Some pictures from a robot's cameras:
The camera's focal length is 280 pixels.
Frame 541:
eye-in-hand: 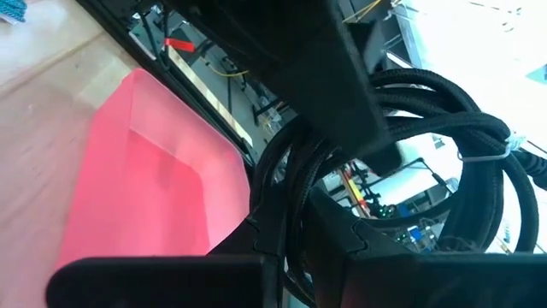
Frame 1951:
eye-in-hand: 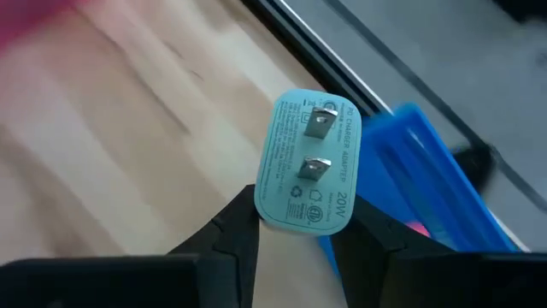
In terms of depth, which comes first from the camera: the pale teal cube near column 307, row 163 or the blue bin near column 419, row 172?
pale teal cube
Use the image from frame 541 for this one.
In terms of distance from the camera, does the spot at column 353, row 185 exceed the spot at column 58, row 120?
yes
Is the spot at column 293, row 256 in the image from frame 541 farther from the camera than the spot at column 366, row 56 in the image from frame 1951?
no
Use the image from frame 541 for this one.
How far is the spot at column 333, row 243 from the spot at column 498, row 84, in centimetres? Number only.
447.6
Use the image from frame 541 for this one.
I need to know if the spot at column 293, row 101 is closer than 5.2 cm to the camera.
no
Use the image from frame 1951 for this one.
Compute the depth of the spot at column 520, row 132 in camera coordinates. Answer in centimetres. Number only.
155.7
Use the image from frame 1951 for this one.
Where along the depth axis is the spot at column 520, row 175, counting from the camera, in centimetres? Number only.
146.2
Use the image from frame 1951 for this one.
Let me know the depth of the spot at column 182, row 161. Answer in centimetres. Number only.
21.5
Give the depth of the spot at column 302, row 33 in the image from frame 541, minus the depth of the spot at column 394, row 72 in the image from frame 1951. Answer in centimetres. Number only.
-140.8
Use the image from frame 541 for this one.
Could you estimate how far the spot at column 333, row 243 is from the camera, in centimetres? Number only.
6.7
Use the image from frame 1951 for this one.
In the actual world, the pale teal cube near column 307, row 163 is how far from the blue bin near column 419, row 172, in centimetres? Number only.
18.2
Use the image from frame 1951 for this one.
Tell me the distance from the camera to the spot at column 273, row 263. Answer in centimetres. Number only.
20.5
